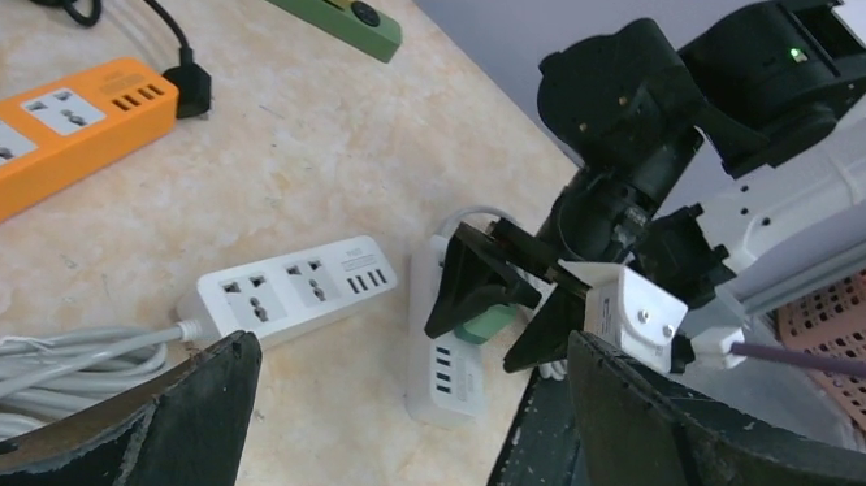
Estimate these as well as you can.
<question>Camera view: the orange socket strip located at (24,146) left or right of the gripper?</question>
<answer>Left</answer>
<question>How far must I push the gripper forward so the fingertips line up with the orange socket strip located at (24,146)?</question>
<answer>About 17.3 centimeters</answer>
